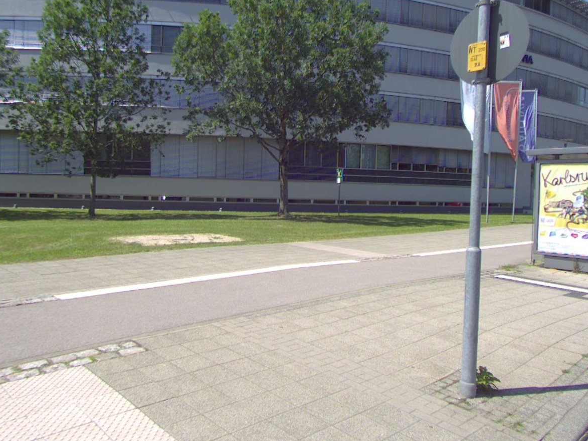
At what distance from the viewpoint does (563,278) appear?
360 inches

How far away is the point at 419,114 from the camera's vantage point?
35.8 m

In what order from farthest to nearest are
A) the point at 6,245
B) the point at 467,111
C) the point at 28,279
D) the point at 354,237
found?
1. the point at 467,111
2. the point at 354,237
3. the point at 6,245
4. the point at 28,279

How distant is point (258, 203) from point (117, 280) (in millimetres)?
25795

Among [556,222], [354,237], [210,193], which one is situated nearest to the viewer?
[556,222]

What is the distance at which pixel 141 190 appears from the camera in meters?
31.1

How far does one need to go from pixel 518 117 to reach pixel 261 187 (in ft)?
50.2

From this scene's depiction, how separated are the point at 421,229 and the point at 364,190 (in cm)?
1698

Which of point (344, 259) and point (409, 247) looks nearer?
point (344, 259)

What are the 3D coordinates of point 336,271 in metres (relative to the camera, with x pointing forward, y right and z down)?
(8.54, 0.70, 0.83)

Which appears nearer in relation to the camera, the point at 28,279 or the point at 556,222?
the point at 28,279

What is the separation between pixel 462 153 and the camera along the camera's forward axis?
38.5 metres

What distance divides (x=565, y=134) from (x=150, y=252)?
145 ft

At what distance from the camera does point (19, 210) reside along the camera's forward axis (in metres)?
26.3

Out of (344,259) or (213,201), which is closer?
(344,259)

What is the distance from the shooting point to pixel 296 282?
744cm

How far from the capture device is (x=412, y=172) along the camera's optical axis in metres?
36.7

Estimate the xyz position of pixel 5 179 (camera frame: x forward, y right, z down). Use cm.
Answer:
(3024, -1831, -253)

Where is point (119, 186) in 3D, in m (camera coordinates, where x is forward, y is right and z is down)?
(30.85, -11.12, -2.07)

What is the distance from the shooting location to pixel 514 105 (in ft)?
87.8

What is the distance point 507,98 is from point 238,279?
23.6 metres

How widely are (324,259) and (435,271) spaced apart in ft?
6.84

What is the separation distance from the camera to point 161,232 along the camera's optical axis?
13.3 meters
